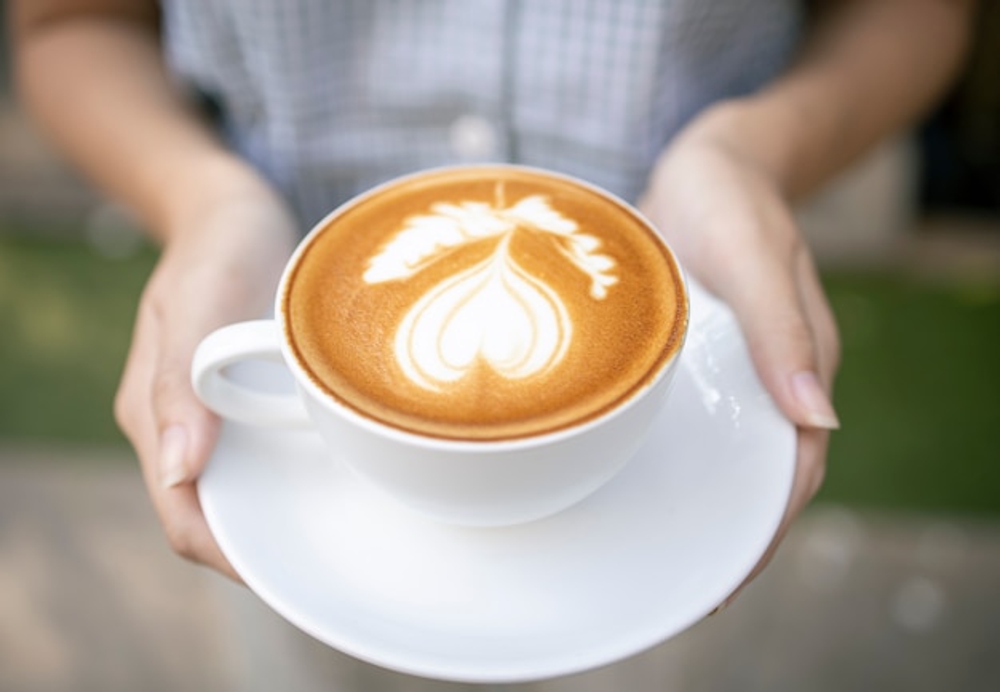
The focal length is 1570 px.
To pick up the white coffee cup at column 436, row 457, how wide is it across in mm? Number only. 110
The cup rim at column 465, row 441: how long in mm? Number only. 99
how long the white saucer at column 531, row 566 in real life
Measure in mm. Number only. 143
